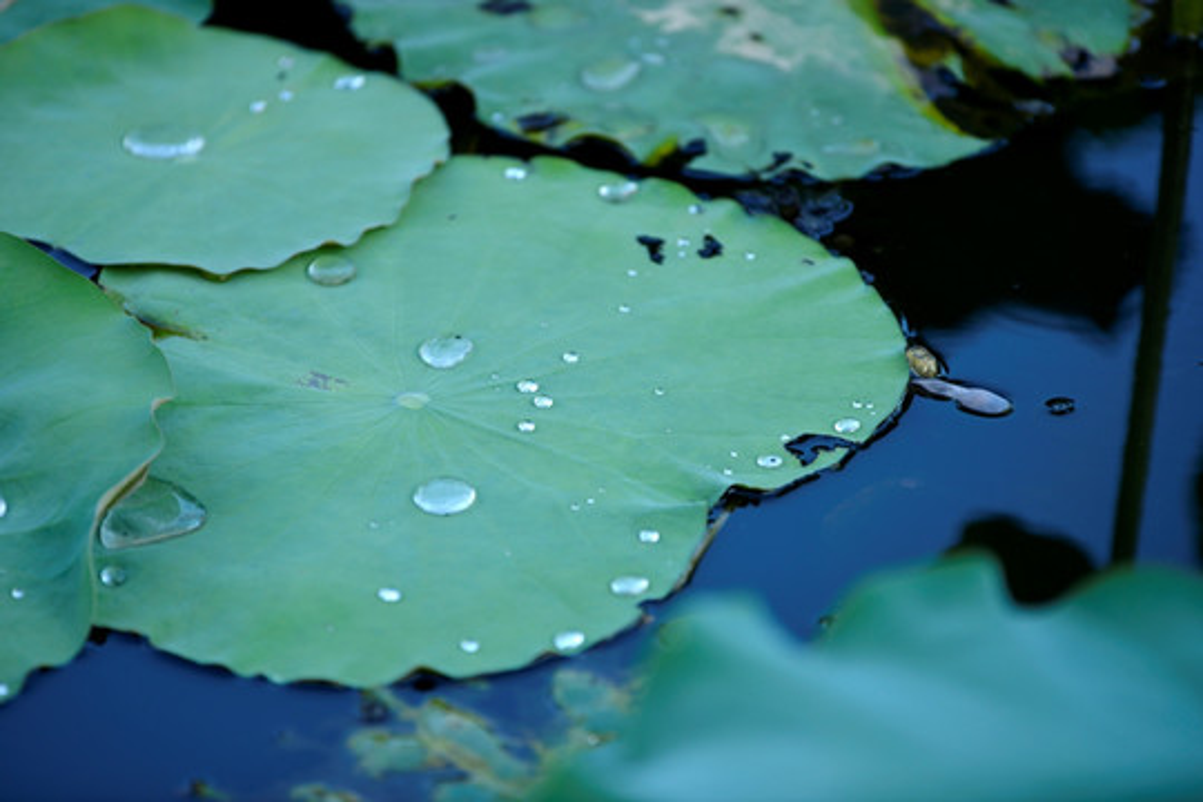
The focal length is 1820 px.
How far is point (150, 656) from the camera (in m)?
0.617
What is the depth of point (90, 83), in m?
0.855
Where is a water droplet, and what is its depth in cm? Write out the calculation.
Location: (152, 515)
Opposite edges: (101, 529), (199, 502)
Span in pixels = sqrt((199 - 101)**2 + (529 - 502)**2) = 102 px
True span ~ 3.6 cm
Distance = focal length * true span / span in pixels = 1820 * 3.6 / 102 = 64.2 cm
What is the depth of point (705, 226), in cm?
78.7
